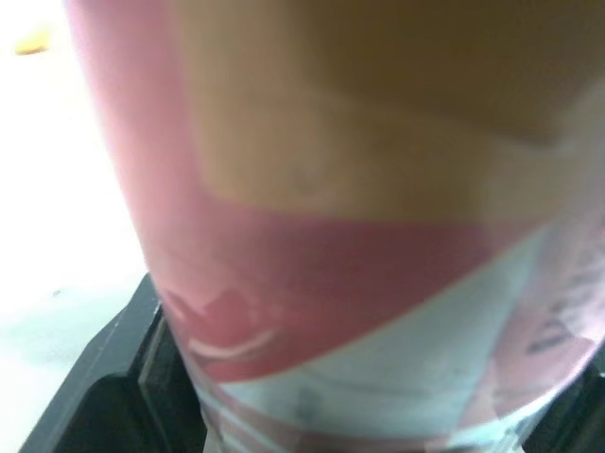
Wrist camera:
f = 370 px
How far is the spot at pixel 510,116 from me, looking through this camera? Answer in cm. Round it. It's 4 cm away.
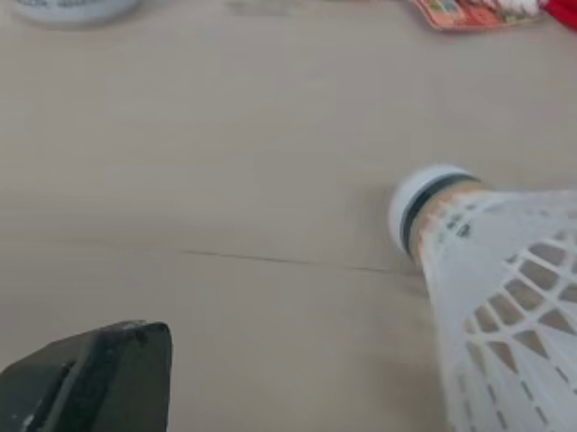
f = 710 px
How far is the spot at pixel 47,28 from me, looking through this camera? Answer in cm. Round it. It's 31 cm away.
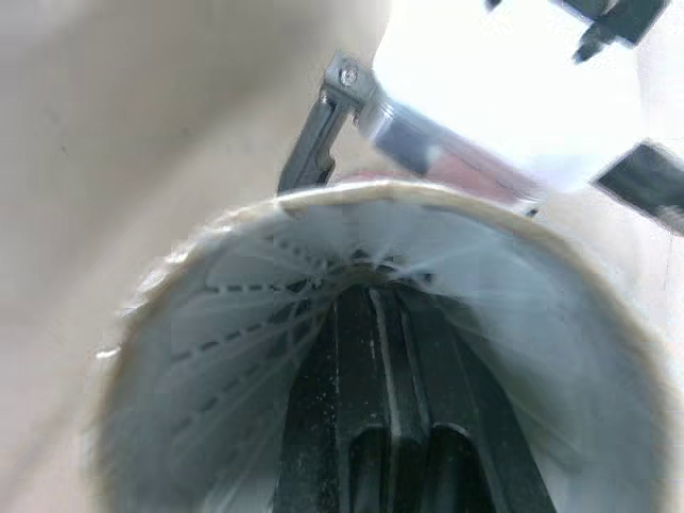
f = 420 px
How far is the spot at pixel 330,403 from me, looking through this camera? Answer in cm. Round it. It's 6 cm away.
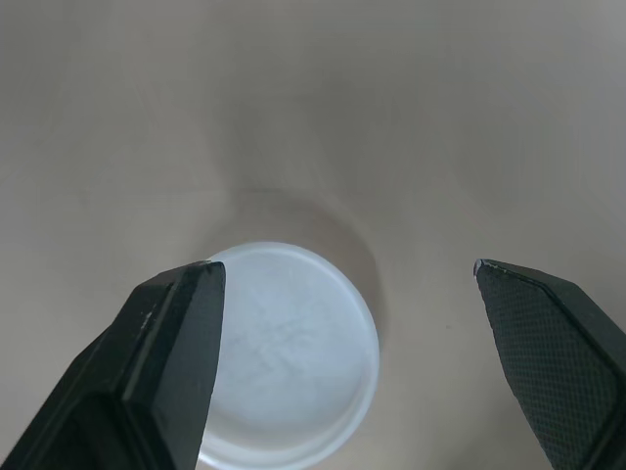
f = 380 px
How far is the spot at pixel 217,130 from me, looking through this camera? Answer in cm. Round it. It's 12 cm away.
